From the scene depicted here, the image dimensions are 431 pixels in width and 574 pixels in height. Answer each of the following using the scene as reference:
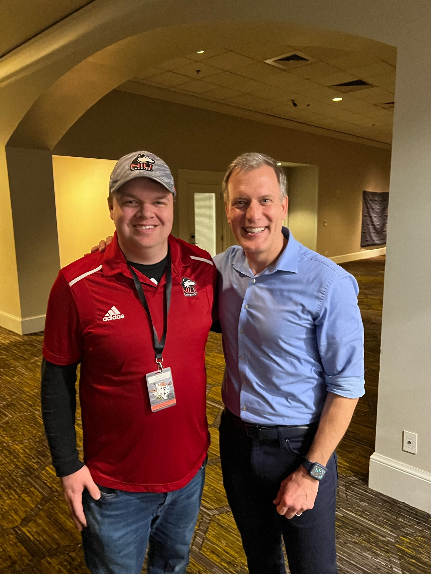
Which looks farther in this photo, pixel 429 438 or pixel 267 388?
pixel 429 438

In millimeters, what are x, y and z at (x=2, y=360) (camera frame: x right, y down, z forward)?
(-2331, 804, 4539)

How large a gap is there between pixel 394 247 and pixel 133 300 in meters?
1.52

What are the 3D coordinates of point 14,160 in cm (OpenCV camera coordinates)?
(-247, -156, 511)

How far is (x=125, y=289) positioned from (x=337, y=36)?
191 centimetres

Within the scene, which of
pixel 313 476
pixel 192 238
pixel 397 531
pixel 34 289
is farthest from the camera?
pixel 192 238

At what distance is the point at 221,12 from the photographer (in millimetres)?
2777

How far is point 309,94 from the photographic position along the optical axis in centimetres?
684

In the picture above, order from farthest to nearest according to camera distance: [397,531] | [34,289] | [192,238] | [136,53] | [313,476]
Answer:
[192,238] → [34,289] → [136,53] → [397,531] → [313,476]

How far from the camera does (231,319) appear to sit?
133 cm

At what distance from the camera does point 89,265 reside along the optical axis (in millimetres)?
1168

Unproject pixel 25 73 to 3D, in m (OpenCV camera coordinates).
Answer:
(-2.08, -2.35, 4.55)

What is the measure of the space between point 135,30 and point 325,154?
26.4 ft

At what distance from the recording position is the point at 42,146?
529 centimetres

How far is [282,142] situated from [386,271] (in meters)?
7.61

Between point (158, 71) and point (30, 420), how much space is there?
4517 millimetres

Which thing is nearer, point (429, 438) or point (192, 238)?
point (429, 438)

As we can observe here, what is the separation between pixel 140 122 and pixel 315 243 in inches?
226

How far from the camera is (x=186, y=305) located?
123 cm

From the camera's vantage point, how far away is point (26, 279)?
17.9 ft

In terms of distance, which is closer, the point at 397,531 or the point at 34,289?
the point at 397,531

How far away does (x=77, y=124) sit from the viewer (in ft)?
18.7

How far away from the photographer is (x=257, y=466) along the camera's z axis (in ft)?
4.11
